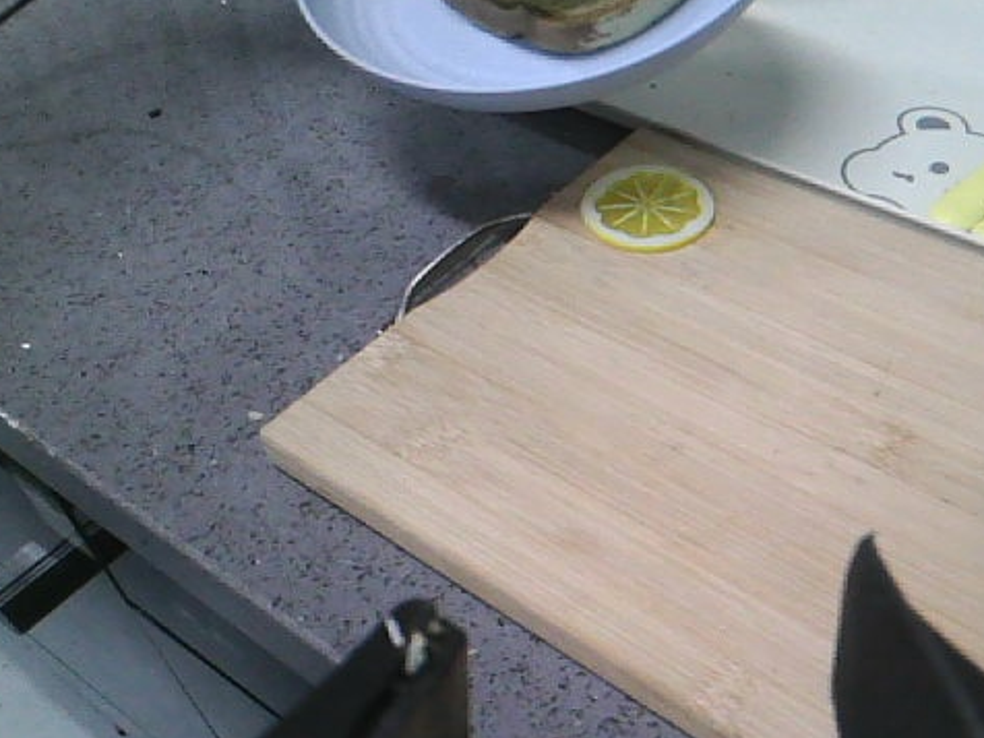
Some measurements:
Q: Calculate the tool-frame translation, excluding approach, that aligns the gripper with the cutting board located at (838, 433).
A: 7.0 cm to the right / 6.9 cm down
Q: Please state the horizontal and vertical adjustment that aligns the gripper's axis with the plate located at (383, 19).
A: 11.5 cm to the left / 6.4 cm up
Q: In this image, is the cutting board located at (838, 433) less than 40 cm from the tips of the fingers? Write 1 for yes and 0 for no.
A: 1
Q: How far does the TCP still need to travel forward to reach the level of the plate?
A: about 39.5 cm
